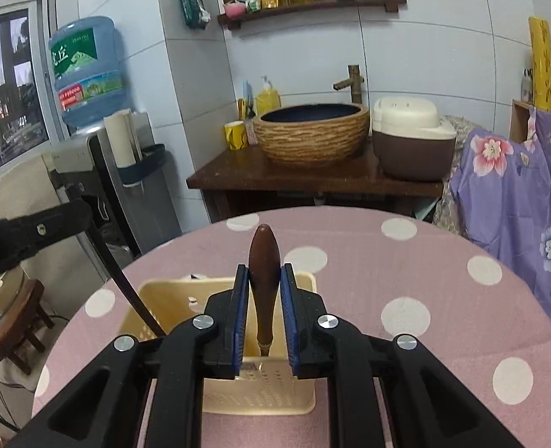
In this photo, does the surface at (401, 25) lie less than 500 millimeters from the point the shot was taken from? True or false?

False.

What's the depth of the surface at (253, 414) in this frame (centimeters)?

22.2 centimeters.

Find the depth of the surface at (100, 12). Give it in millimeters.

580 millimeters.

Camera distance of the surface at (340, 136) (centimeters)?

66.3 centimeters.

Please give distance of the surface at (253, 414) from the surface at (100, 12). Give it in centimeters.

127.2 centimeters.

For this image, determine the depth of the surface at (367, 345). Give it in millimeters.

68 millimeters.

